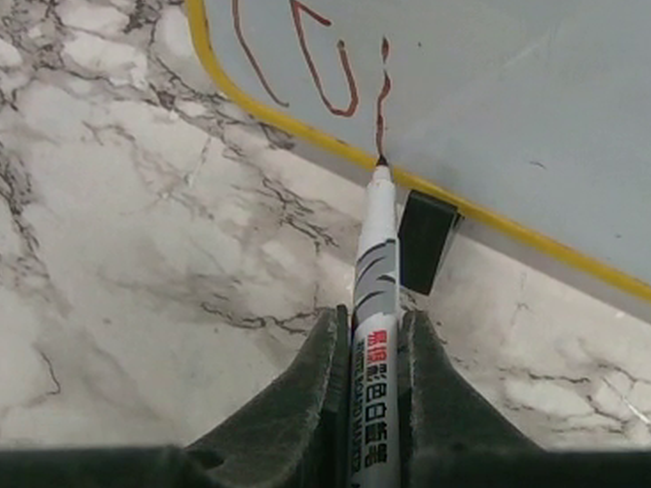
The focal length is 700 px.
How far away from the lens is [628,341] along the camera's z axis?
189mm

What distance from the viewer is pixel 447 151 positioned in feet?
0.550

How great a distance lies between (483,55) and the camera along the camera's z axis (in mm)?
141

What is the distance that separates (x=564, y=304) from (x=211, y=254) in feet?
0.355

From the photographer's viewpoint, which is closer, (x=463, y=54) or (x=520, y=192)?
(x=463, y=54)

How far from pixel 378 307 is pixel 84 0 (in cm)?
17.6

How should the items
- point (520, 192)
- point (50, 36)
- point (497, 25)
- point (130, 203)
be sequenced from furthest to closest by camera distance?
point (50, 36)
point (130, 203)
point (520, 192)
point (497, 25)

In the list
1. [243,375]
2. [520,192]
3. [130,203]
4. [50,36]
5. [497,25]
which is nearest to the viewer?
[497,25]

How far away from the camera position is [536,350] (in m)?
0.194

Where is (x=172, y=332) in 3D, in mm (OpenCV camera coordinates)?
(-46, 27, 219)

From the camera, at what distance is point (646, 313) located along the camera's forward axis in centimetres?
19.0

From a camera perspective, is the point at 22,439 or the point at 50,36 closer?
the point at 22,439

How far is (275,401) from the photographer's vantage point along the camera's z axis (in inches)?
3.91

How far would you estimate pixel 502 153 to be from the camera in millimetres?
158

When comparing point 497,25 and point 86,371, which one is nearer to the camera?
point 497,25

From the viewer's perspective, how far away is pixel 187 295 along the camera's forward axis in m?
0.221

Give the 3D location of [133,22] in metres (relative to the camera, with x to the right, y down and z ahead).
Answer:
(-0.065, -0.076, 0.248)

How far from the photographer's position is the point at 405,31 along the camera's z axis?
0.148 metres

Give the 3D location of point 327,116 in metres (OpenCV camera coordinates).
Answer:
(0.001, -0.034, 0.185)

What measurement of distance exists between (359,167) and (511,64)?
0.278 feet

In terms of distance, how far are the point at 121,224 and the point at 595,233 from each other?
147 millimetres

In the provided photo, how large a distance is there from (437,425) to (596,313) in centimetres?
12.3

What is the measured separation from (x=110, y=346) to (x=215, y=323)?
0.110 feet
